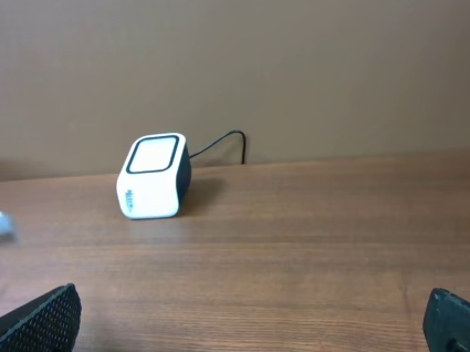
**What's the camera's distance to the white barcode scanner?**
0.506m.

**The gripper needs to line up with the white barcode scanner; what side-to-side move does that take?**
0.138m left.

